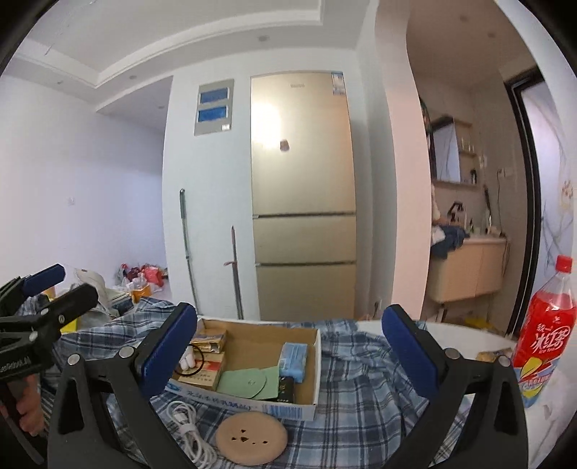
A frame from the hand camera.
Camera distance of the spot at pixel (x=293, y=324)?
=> 48.1 centimeters.
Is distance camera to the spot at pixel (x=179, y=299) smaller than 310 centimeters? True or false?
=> True.
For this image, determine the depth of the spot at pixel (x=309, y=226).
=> 109.3 centimeters.
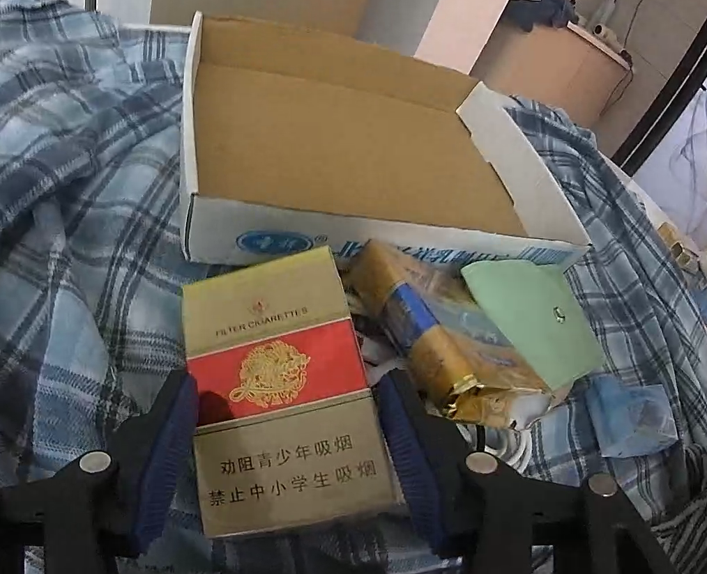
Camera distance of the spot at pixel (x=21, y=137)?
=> 14.7 centimeters.
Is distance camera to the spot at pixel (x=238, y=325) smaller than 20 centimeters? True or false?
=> True.
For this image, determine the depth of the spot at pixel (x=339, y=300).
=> 13.7 centimeters.
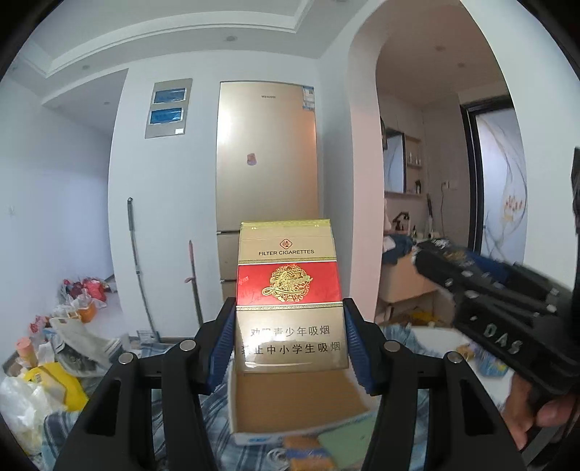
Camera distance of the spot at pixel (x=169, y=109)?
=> 127.3 centimeters.
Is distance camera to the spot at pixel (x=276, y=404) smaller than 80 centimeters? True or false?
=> True.
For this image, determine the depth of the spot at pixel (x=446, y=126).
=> 157.0 centimeters.
